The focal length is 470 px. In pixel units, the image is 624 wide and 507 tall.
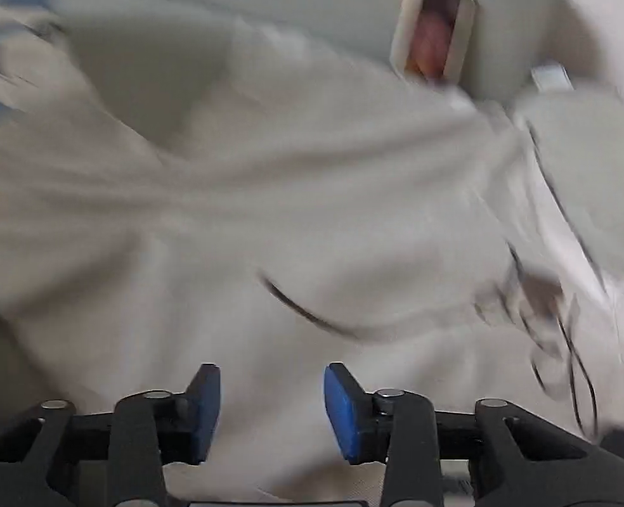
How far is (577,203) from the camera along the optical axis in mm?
505

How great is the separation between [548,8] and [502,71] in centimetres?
14.3

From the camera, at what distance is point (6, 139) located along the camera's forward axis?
213 mm

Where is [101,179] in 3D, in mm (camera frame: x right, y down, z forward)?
(-121, -43, 249)

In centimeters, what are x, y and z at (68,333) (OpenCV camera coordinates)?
(-11.1, 3.7, 19.2)

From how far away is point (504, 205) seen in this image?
459 mm

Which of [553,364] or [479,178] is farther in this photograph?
[479,178]

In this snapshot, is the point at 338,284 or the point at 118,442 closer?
the point at 118,442

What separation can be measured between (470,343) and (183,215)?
20.0cm

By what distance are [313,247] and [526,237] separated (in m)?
0.249

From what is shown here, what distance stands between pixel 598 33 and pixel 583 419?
0.782 meters

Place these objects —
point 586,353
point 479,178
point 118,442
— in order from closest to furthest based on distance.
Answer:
point 118,442, point 586,353, point 479,178

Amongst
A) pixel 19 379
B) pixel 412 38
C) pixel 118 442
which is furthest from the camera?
pixel 412 38

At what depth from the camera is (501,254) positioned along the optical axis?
0.389 m

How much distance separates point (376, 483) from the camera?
0.654 ft

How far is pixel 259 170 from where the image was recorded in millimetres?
340

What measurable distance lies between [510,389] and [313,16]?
55.0 centimetres

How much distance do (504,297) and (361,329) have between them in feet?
0.492

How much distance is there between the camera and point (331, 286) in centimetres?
28.2

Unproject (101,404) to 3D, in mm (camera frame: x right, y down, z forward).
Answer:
(-88, 64, 176)

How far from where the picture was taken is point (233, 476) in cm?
18.0

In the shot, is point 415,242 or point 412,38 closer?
point 415,242

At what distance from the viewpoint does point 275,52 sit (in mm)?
498
